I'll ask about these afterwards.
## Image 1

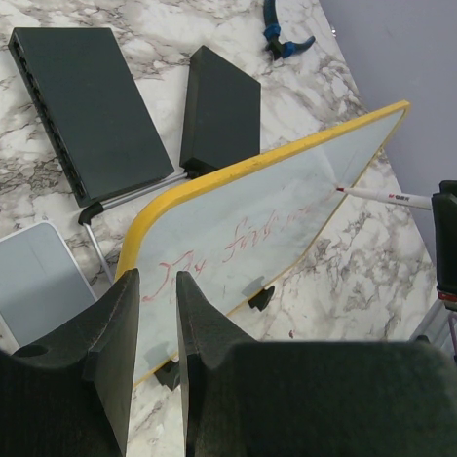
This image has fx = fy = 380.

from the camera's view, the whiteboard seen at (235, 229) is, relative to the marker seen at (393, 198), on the left.
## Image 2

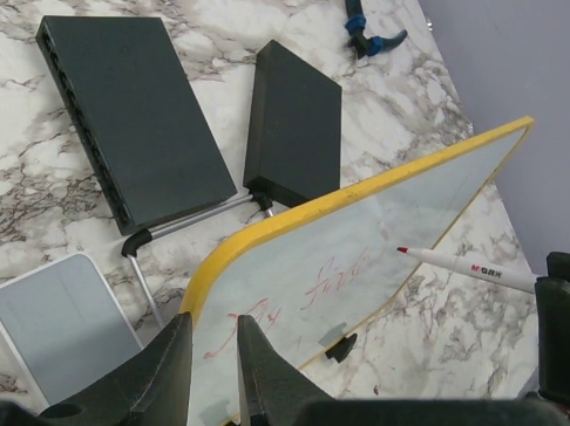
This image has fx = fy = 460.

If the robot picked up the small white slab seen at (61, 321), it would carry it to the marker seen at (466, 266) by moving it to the right in the frame.
